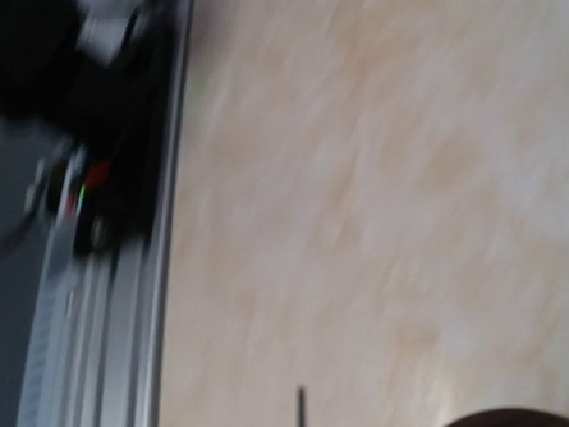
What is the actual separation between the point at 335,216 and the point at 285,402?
0.084 meters

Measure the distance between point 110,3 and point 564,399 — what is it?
0.569 m

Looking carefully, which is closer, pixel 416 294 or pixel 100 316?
pixel 416 294

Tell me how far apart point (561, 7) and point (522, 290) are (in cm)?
12.6

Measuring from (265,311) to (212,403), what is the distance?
0.159 ft

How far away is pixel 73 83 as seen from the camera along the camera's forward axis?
1.286 feet

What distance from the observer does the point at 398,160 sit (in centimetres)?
28.1

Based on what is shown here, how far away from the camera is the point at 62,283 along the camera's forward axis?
0.420 meters

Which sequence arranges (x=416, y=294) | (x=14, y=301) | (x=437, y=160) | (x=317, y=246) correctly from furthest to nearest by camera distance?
(x=14, y=301) → (x=317, y=246) → (x=437, y=160) → (x=416, y=294)

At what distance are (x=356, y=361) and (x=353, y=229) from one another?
59mm

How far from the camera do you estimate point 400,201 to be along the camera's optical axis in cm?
27.0

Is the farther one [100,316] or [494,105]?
[100,316]

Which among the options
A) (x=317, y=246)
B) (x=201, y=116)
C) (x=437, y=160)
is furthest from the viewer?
(x=201, y=116)

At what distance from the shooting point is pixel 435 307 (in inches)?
9.31

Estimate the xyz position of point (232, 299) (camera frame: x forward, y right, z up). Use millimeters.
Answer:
(311, -25, -41)

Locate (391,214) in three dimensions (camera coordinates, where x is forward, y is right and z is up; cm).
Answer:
(27.0, 4.5, 0.0)

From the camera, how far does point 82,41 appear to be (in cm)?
39.9

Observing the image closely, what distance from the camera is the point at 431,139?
10.77 inches

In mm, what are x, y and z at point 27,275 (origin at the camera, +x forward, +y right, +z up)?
(460, -189, -45)

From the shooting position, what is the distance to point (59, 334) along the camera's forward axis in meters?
0.395

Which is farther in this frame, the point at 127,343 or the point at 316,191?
the point at 127,343

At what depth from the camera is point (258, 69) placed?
15.16 inches

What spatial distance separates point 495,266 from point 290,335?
0.094m
